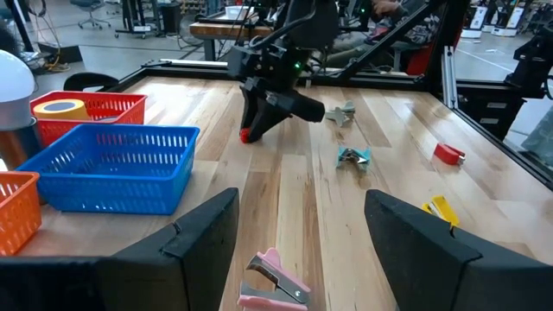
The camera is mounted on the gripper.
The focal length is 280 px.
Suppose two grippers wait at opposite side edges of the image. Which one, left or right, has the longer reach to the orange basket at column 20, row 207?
right
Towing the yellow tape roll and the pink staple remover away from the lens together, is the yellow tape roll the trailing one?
no
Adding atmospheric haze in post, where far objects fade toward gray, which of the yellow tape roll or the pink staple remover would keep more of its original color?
the pink staple remover
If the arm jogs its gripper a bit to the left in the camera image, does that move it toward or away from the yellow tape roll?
toward
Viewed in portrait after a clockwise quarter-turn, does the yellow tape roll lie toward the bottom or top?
top
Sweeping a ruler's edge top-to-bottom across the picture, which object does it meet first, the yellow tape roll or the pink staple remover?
the yellow tape roll
